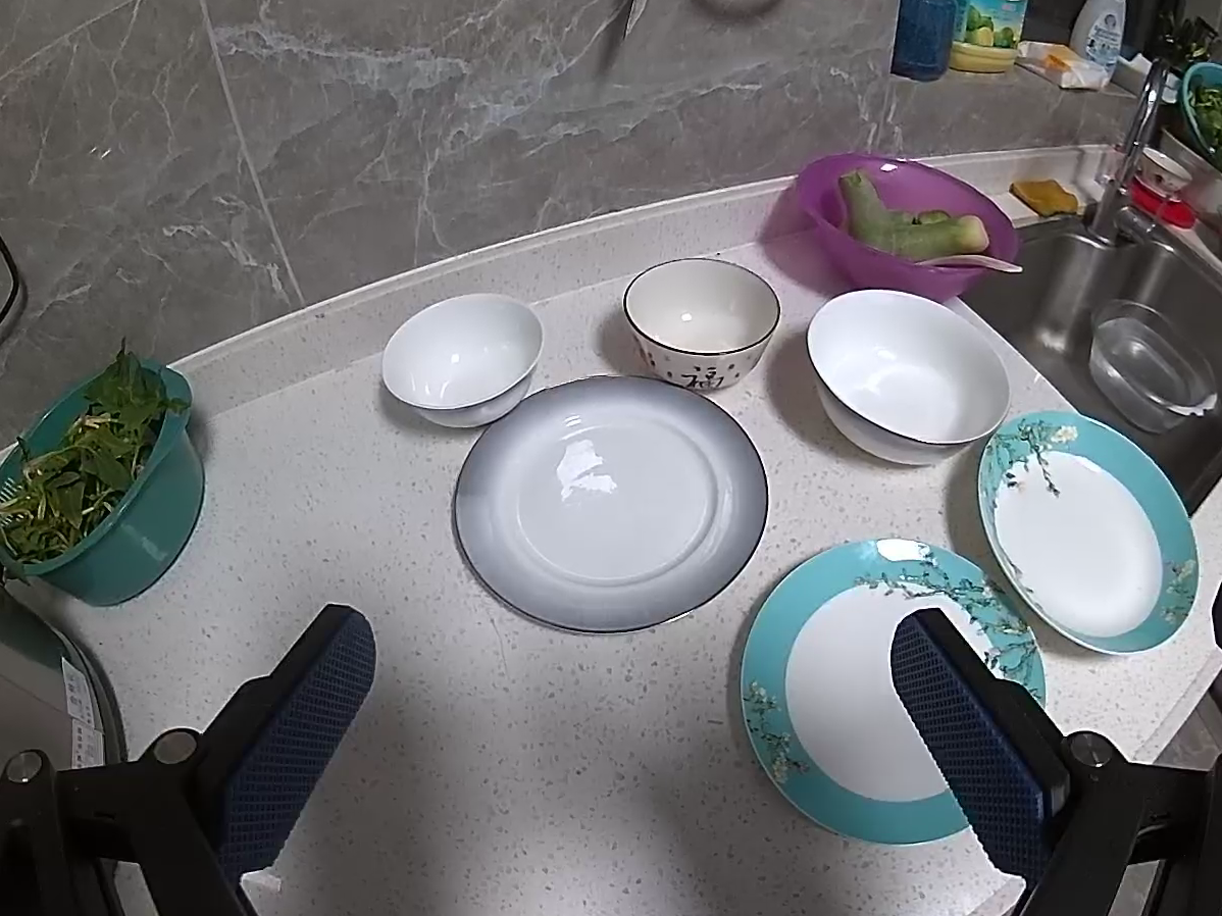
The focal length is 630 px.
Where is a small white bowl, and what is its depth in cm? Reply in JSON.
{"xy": [704, 321], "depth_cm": 47.7}
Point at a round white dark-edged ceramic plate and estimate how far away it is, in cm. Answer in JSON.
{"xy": [608, 505], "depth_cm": 39.6}
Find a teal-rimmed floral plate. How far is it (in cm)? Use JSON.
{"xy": [1089, 533], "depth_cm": 36.2}
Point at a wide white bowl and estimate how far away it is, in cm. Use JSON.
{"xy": [919, 386], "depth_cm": 46.4}
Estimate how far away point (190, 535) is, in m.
0.374
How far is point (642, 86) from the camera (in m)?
0.438
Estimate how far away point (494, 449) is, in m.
0.411
